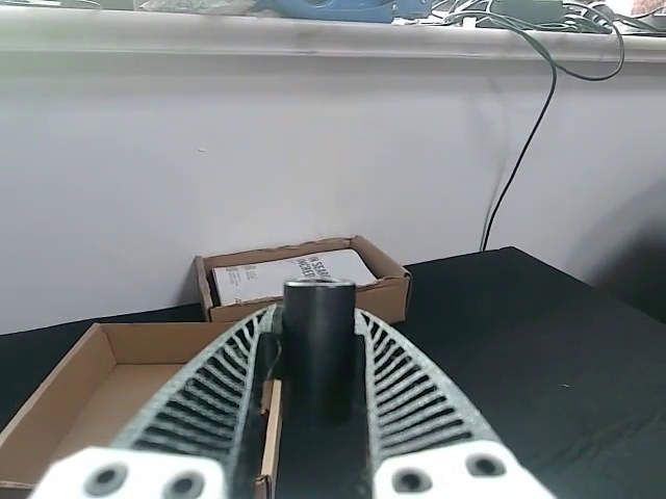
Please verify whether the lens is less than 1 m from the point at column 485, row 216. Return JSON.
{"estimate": true}
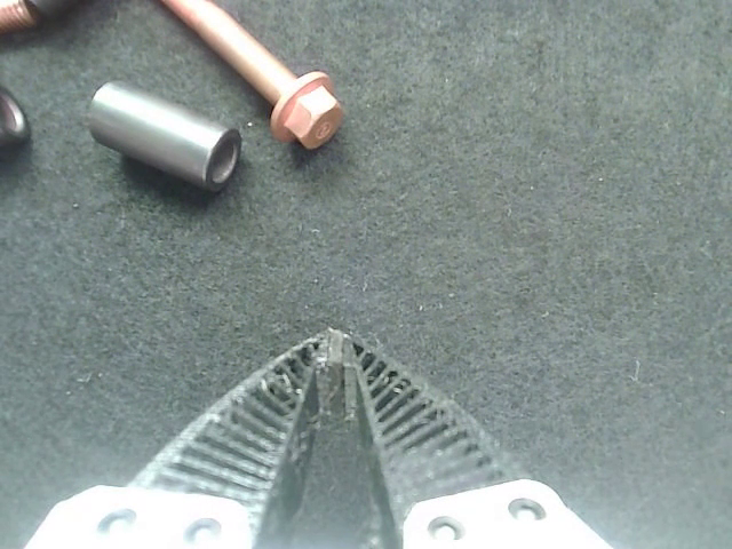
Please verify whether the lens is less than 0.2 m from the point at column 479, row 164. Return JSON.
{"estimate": true}
